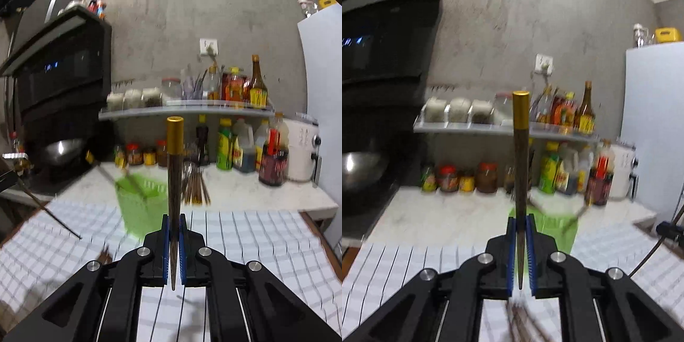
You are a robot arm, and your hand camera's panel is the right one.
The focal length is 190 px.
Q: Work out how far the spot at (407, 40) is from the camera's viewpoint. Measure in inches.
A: 20.4 in or so.
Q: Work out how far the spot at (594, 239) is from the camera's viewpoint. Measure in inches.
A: 19.9 in or so.
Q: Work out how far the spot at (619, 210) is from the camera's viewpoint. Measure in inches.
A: 28.6 in or so.
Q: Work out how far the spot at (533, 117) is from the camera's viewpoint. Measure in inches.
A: 29.2 in or so.
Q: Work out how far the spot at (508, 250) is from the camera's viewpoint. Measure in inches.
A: 3.3 in or so.
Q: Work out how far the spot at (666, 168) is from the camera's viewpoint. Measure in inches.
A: 26.5 in or so.
